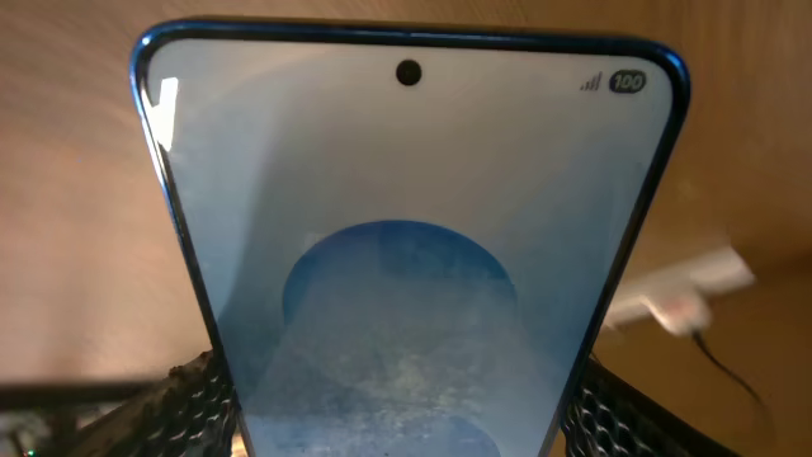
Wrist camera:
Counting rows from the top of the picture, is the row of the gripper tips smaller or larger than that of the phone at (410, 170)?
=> larger
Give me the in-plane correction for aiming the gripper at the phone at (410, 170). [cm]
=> 0 to the right; 5 up
